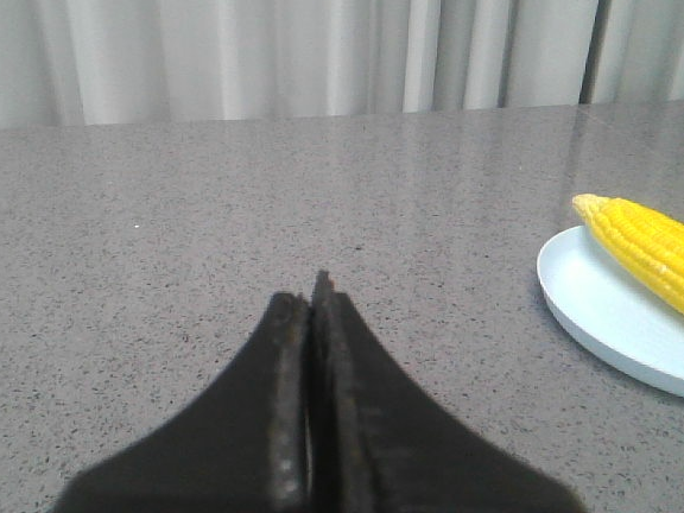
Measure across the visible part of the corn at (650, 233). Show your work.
Actual size ≈ 4.7 cm
Edge pixels: (625, 267), (665, 215)
Size in pixels = √((665 − 625)² + (267 − 215)²) = 66 px
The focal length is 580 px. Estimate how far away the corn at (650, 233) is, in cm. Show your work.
Distance = focal length × actual size ÷ size in pixels = 580 × 4.7 ÷ 66 = 41.3 cm
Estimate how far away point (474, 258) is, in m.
0.45
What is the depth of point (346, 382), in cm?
8.3
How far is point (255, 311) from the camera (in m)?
0.39
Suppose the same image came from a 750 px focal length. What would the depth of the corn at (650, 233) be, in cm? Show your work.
Distance = focal length × actual size ÷ size in pixels = 750 × 4.7 ÷ 66 = 53.4 cm
